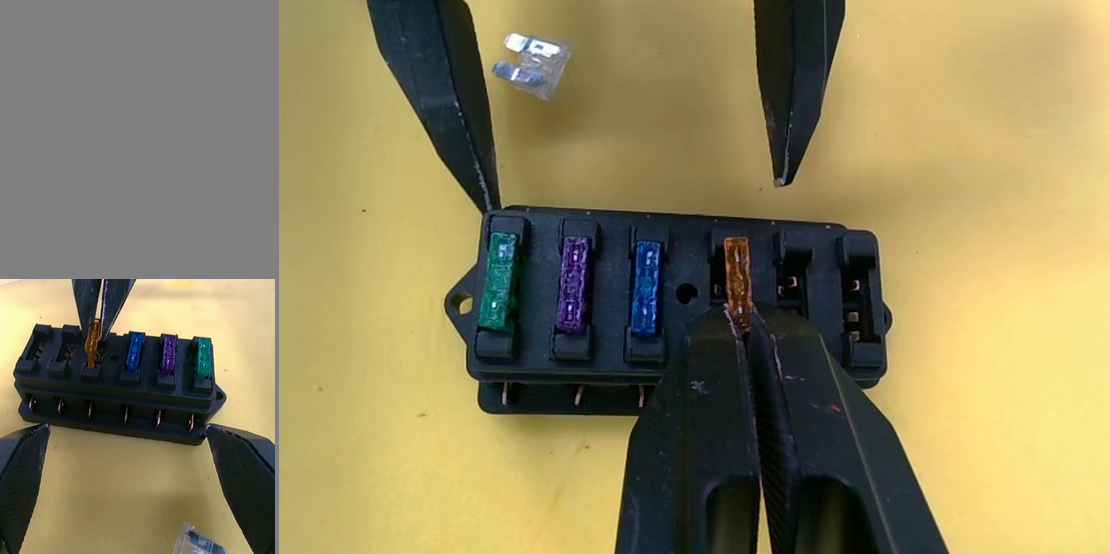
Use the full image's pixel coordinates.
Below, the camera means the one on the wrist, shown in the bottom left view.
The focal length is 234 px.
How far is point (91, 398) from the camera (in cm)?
10.8
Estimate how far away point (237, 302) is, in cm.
17.9
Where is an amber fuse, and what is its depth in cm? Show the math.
Location: (93, 343)
Opposite edges: (88, 367), (96, 317)
Size in the image = sqrt((96 - 88)^2 + (367 - 317)^2) = 51 px
True size ≈ 2.3 cm
Distance = focal length * true size / size in the image = 234 * 2.3 / 51 = 10.6 cm
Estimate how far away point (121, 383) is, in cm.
10.2
